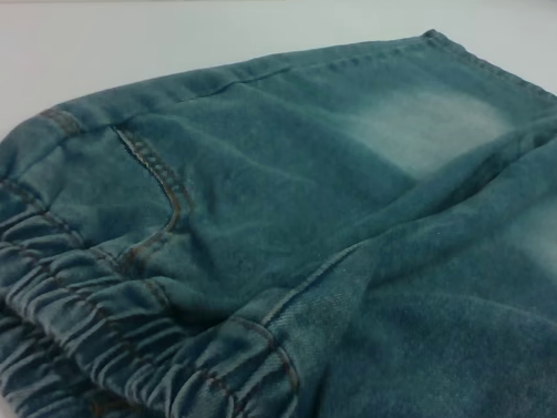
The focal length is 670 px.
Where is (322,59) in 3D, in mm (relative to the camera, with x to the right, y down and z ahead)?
(32, -109, 495)

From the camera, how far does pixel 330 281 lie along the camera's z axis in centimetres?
27.7

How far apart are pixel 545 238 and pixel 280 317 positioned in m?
0.190

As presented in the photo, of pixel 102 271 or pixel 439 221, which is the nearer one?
pixel 102 271

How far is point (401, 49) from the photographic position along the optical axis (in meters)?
0.564

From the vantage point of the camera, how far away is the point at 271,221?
1.048 ft

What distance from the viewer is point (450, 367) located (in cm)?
27.0

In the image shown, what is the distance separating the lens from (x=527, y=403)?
266 millimetres

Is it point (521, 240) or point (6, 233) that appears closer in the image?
point (6, 233)

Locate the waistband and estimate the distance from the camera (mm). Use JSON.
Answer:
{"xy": [99, 326], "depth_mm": 229}

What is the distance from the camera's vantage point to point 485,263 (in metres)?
0.335

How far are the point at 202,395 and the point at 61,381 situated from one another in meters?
0.046

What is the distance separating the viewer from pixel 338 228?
330mm

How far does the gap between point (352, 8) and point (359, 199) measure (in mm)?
327

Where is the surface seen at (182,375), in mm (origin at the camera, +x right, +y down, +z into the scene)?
(-31, 54, 220)

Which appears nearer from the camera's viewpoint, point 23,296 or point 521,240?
point 23,296

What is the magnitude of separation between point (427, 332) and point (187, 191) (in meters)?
0.125

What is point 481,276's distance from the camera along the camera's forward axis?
0.326 metres
